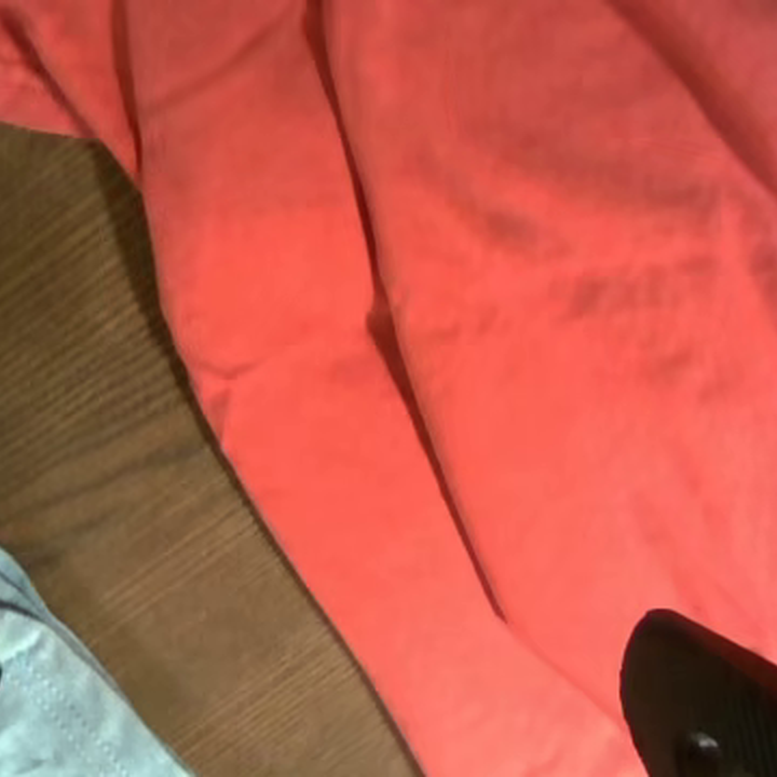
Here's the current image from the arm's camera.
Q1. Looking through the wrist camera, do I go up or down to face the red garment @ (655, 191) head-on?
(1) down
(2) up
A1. 2

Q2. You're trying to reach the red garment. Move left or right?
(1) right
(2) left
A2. 1

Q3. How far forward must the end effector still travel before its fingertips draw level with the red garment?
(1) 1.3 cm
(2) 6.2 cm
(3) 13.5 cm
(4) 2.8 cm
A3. 3

